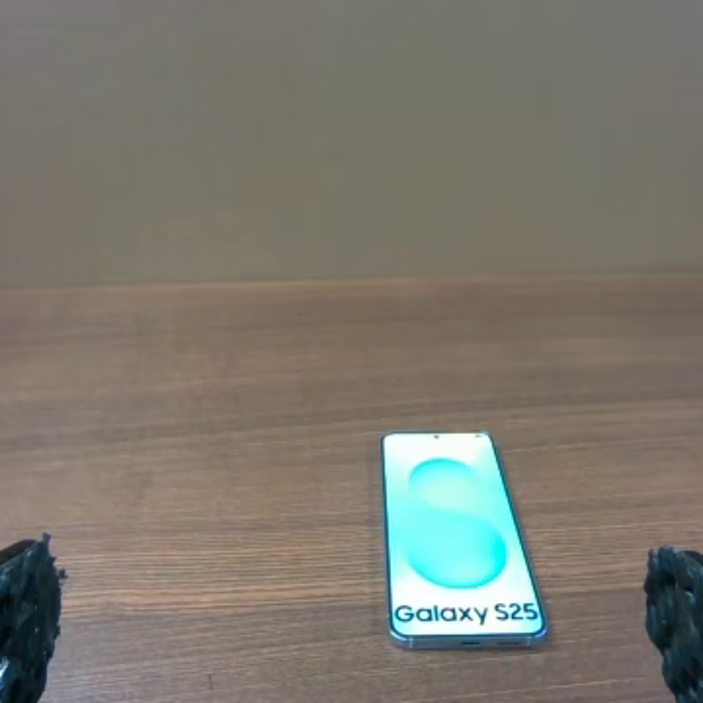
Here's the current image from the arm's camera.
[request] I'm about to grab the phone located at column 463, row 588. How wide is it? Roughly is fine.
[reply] Best guess: 7 centimetres.
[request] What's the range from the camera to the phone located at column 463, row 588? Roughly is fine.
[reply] The camera is 29 centimetres from the phone located at column 463, row 588.
